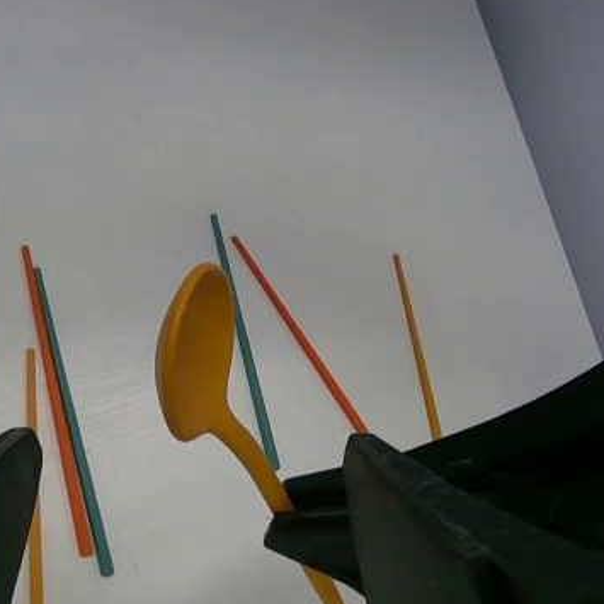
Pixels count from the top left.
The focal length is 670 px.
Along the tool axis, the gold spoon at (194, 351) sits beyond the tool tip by 2cm.
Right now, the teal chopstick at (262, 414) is 32cm from the gripper tips.
